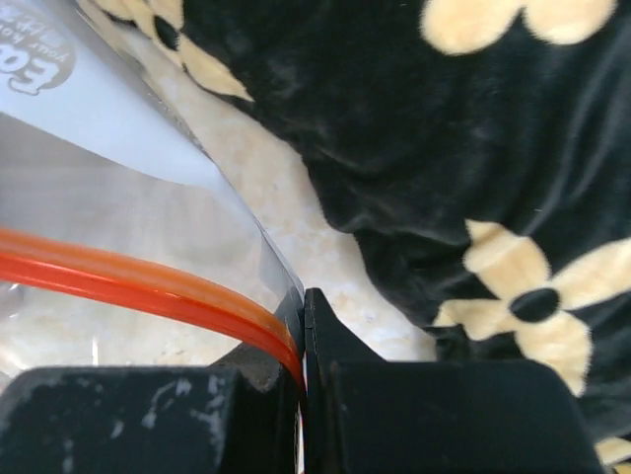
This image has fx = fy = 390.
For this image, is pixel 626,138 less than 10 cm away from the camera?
no
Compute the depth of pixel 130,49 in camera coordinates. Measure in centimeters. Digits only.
35.7
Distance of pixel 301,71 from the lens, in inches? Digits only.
9.9
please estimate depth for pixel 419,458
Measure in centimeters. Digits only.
2.9
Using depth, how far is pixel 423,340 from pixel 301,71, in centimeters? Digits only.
27.6
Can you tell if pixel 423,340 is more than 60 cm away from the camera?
no
